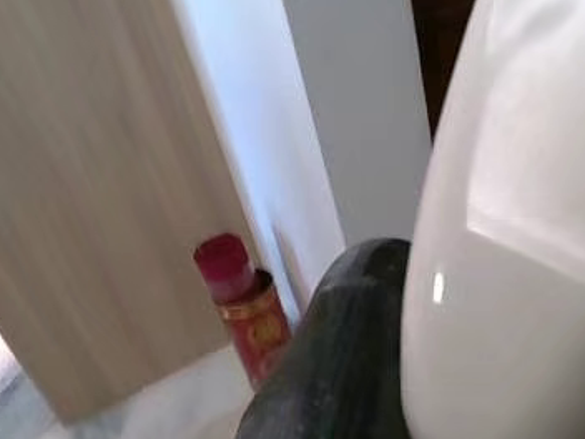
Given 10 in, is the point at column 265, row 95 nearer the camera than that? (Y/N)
N
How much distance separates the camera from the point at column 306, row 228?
34.8 in
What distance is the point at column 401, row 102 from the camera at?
29.5 in
